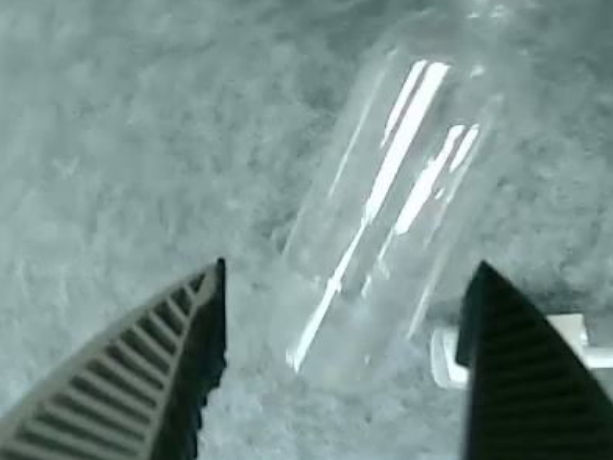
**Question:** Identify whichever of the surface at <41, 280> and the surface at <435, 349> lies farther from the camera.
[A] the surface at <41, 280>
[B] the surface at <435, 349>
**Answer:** [A]

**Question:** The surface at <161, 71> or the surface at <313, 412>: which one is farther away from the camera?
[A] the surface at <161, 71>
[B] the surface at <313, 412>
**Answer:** [B]

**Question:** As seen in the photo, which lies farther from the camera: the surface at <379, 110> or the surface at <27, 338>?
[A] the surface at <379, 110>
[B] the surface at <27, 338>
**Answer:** [B]

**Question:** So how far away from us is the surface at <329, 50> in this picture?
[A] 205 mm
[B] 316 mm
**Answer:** [A]

